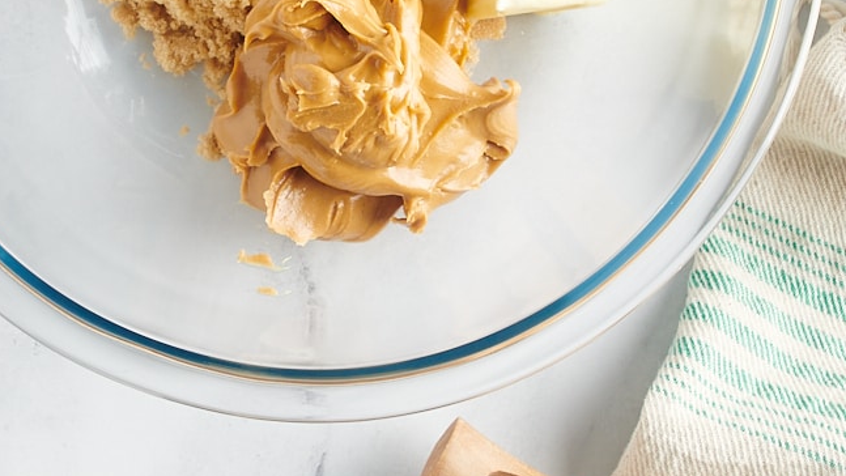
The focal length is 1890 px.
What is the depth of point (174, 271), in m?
0.546
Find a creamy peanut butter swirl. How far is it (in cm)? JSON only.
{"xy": [361, 102], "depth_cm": 48.0}
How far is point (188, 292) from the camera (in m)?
0.545
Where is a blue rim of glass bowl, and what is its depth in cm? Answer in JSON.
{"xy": [151, 341], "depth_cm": 53.7}
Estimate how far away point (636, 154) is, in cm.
54.3
